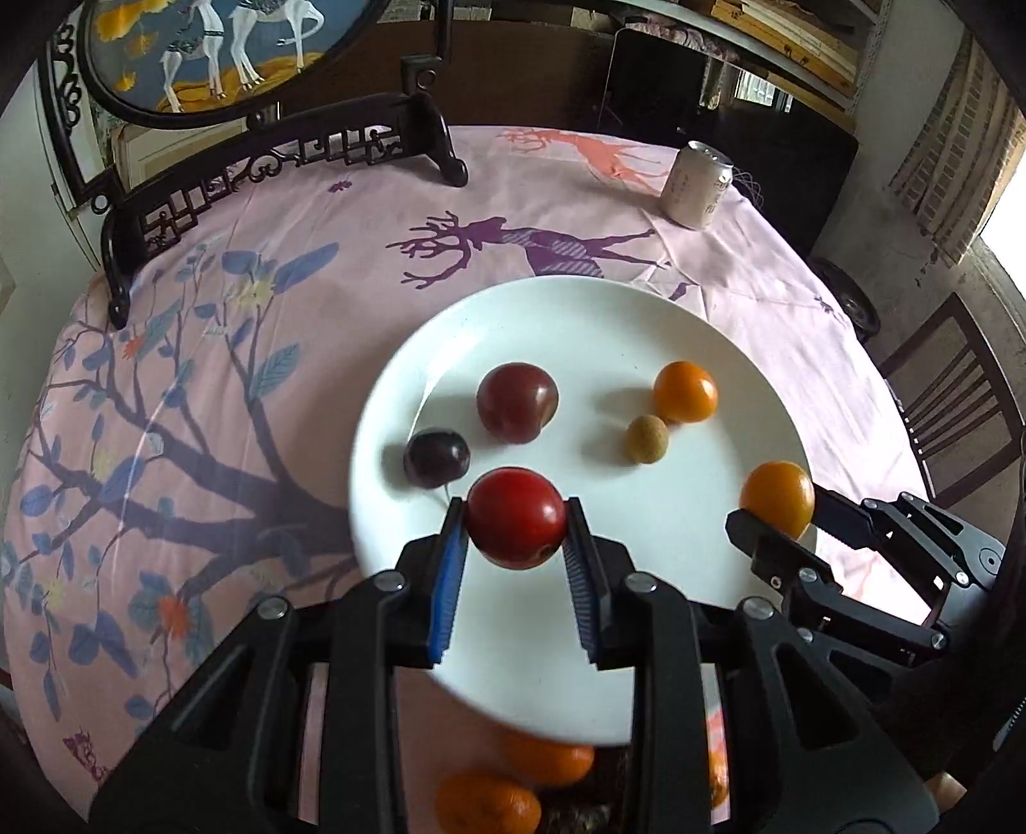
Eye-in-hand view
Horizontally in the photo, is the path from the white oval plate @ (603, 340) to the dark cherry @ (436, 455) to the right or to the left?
Left
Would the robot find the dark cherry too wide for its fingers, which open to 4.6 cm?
Nope
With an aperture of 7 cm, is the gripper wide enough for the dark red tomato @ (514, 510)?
Yep
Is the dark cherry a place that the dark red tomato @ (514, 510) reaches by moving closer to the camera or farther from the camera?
Farther
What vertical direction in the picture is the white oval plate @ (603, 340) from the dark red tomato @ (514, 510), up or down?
Up
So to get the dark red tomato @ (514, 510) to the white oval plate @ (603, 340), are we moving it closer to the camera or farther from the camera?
Farther
